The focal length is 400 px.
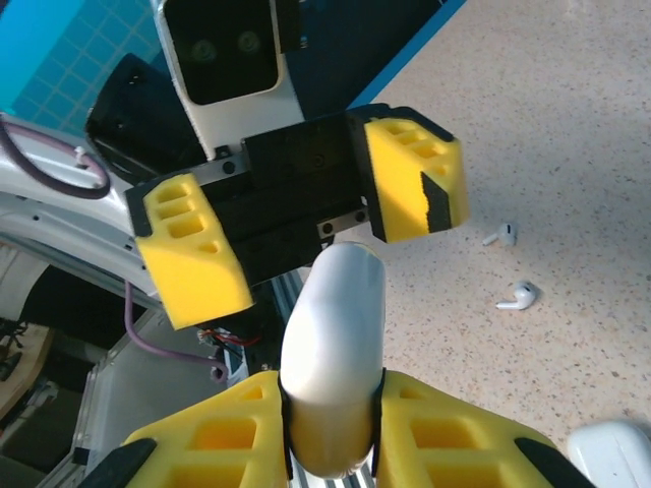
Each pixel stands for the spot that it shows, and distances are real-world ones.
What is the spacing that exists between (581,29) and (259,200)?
0.47 m

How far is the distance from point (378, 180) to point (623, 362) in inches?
8.87

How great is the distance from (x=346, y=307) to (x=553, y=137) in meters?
0.41

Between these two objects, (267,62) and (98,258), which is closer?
(267,62)

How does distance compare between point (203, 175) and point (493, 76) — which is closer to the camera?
point (203, 175)

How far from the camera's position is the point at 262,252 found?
19.1cm

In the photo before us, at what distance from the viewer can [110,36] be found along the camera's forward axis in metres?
0.61

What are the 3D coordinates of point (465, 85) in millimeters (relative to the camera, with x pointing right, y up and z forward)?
(188, 221, 539)

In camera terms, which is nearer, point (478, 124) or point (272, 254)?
point (272, 254)

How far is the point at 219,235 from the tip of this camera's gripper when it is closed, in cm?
6.2

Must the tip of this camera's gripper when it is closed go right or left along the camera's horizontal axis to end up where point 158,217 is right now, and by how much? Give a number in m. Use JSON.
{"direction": "left", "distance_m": 0.059}

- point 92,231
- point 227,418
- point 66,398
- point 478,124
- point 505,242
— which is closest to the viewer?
point 227,418

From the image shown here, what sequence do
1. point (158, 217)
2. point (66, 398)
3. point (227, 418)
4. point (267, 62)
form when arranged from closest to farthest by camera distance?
point (227, 418)
point (158, 217)
point (267, 62)
point (66, 398)

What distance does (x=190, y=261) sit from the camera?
0.391ft

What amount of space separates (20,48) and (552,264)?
0.76 meters

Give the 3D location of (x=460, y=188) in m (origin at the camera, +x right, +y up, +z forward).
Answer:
(0.046, 0.021, 0.139)

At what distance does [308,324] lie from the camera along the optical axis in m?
0.08

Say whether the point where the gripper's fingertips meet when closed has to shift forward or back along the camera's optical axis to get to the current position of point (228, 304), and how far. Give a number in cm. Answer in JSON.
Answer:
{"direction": "forward", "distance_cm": 3.2}

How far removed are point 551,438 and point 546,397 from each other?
0.03 meters

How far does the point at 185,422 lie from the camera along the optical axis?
0.222ft

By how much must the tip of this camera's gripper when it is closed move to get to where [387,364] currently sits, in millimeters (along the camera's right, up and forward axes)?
(58, -81, 301)

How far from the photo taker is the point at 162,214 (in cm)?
13.9

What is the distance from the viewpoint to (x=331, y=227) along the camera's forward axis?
0.20 meters

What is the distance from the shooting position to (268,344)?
1.694 ft

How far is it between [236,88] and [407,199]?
8.5 cm

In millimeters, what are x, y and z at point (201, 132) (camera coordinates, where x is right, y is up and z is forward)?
(-59, 54, 186)

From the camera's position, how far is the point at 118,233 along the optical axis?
43.2 centimetres
